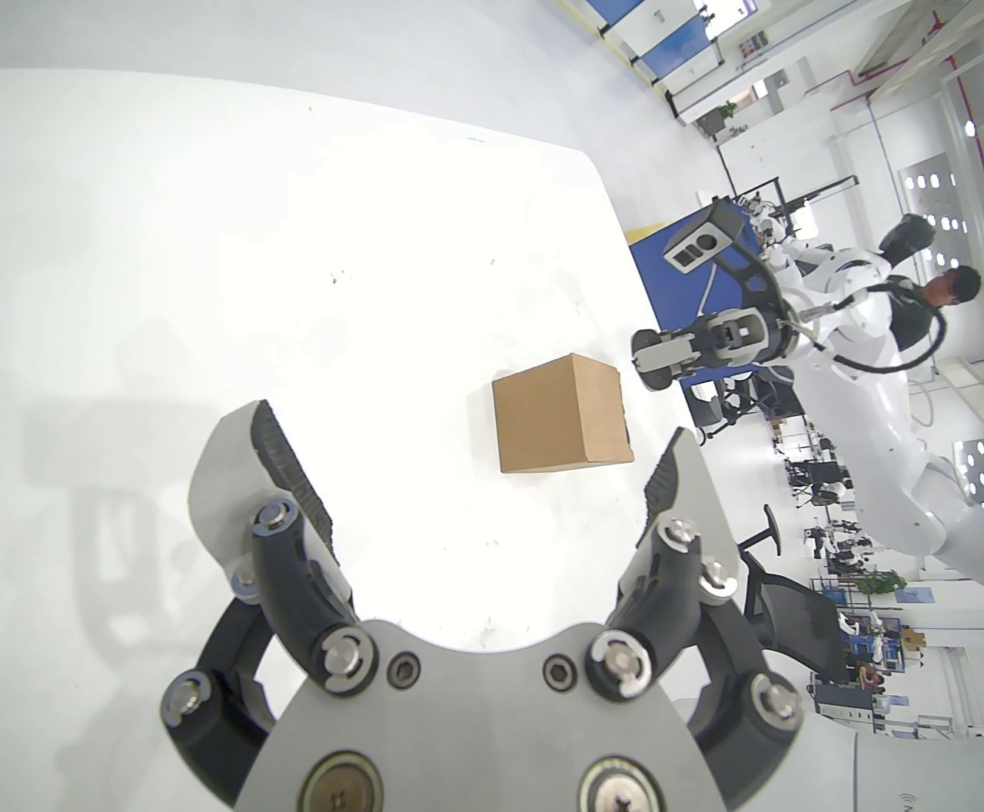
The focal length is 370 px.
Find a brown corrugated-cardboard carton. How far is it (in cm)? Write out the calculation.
Pixel: (558, 413)
Endpoints: (496, 421), (622, 405)
Apparent size = √((622 - 496)² + (421 - 405)²) = 127 px
Actual size ≈ 10.3 cm
Distance from the camera = focal length × actual size / apparent size = 370 × 10.3 / 127 = 30.0 cm
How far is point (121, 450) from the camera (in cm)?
14.5
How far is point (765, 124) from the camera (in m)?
5.028
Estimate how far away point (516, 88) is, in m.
2.158
